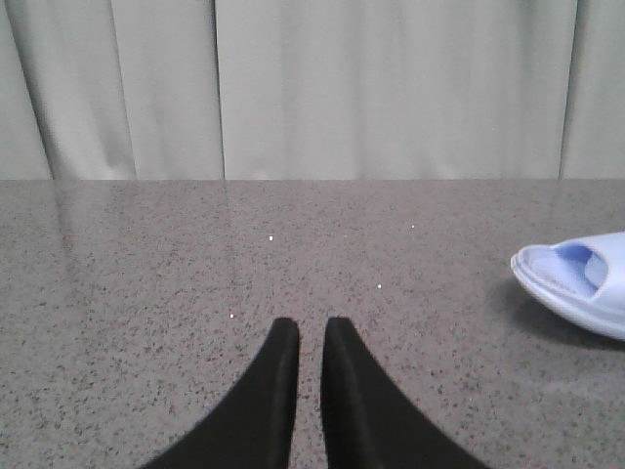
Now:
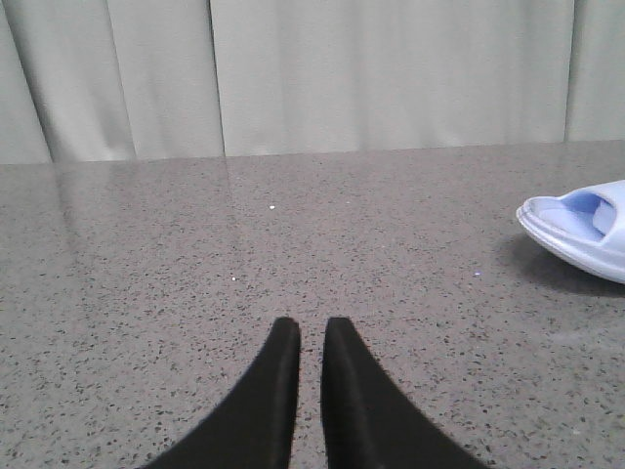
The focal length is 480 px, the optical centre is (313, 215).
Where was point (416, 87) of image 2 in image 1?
[415, 120]
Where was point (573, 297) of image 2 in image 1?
[564, 348]
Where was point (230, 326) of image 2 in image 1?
[229, 367]
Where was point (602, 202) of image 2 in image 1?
[593, 255]
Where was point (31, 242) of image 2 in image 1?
[31, 268]
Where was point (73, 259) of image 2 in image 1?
[73, 288]
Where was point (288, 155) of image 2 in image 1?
[287, 182]
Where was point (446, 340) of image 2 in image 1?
[440, 390]
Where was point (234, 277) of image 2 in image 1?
[233, 315]
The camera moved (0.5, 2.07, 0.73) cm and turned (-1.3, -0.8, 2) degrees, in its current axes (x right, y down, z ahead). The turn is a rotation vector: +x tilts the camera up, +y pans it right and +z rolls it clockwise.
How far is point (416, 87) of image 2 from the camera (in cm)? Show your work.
Same point in image 1: (415, 120)
Lens distortion: small
With the camera's turn undone = (415, 120) rotated by (1.3, 0.8, -2) degrees = (419, 105)
Shift in y = 105 − 87 = 18 px
Pixels from centre = 105 − 215 = -110 px
Depth = (focal length × move down − pixels from centre × move ahead) / shift = (480 × 2.07 − (-110) × 0.73) / 18 = (993.6 − (-80.3)) / 18 = 1073.9 / 18 = 59.7 cm
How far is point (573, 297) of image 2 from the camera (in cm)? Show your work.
Same point in image 1: (564, 348)
Lens distortion: small
With the camera's turn undone = (564, 348) rotated by (1.3, 0.8, -2) degrees = (575, 328)
Shift in y = 328 − 297 = 31 px
Pixels from centre = 328 − 215 = 113 px
Depth = (focal length × move down − pixels from centre × move ahead) / shift = (480 × 2.07 − 113 × 0.73) / 31 = (993.6 − 82.49) / 31 = 911.11 / 31 = 29.4 cm
